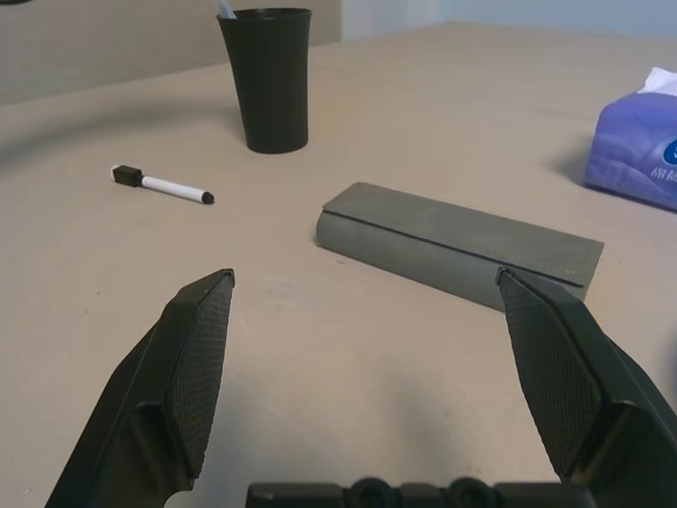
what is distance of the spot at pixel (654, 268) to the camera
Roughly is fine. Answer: 28 centimeters.
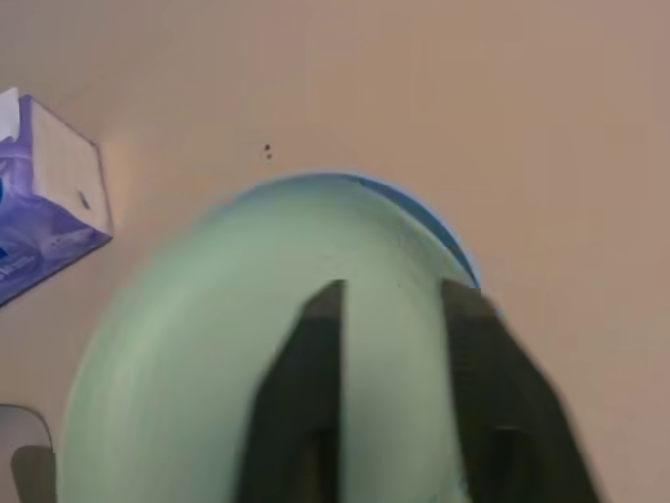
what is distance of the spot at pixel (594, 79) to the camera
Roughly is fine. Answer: 26 centimeters.
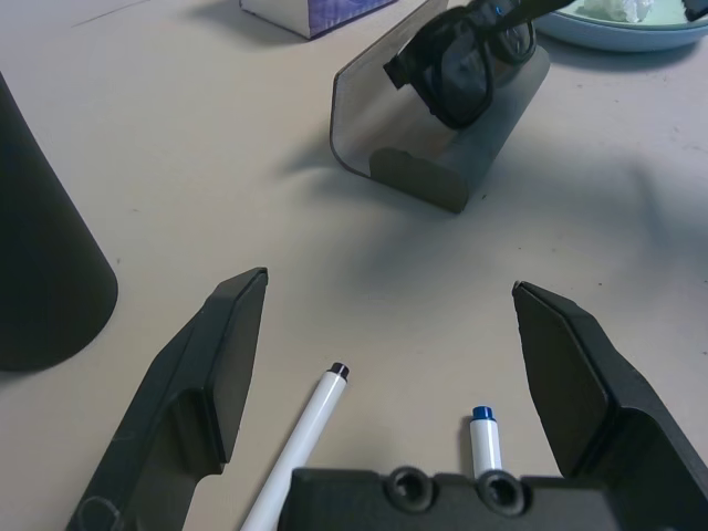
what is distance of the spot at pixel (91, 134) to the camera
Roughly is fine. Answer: 29 centimeters.
